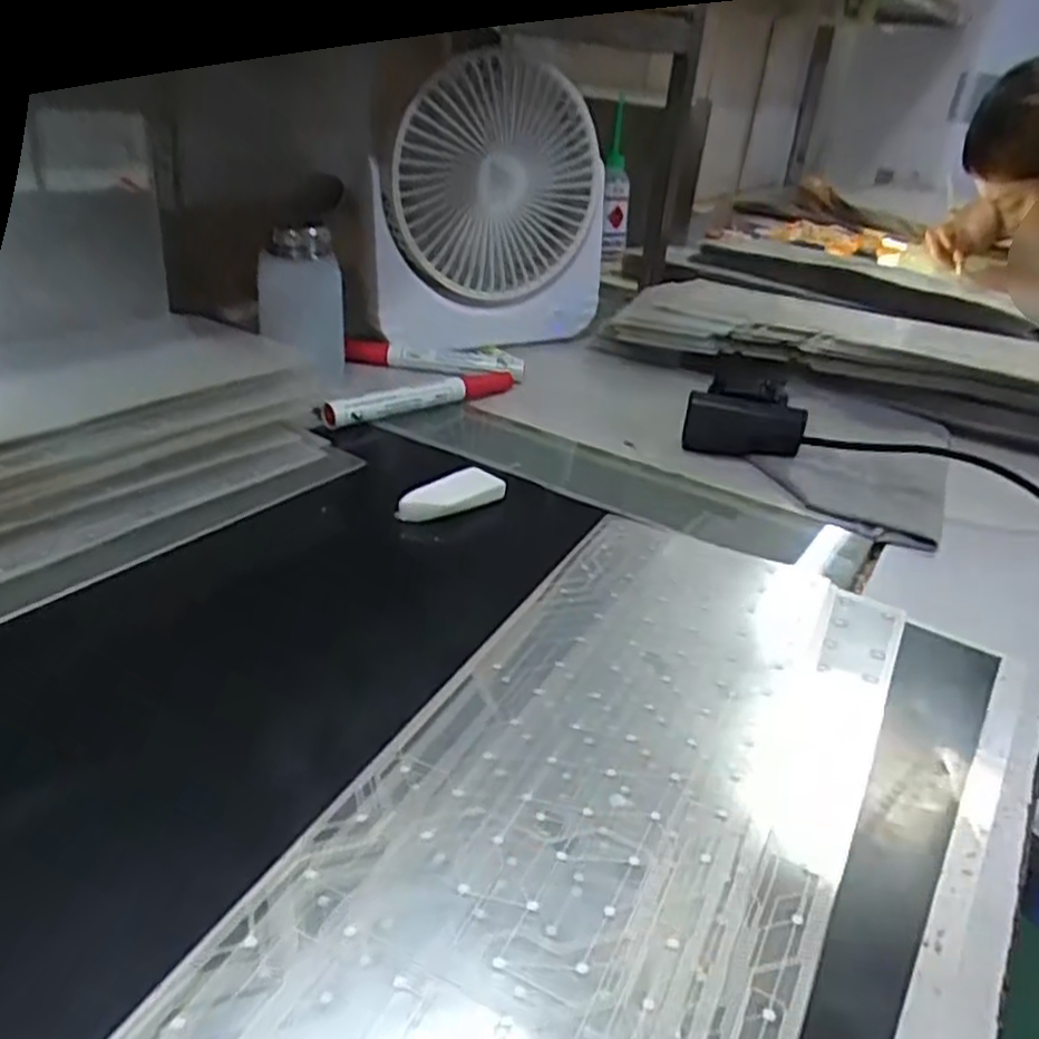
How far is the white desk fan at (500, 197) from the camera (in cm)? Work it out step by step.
Edges: (481, 46), (481, 347)
Physical size parallel to the image plane ≈ 22.0 cm
Size in the image = 347 − 46 = 301 px
Focal length ≈ 830 px
Depth = focal length × physical size ÷ size in the image = 830 × 22.0 ÷ 301 = 60.7 cm
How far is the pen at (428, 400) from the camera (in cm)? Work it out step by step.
Edges: (321, 418), (513, 378)
Physical size parallel to the image plane ≈ 12.5 cm
Size in the image = √((513 − 321)² + (418 − 378)²) = 196 px
Depth = focal length × physical size ÷ size in the image = 830 × 12.5 ÷ 196 = 52.9 cm
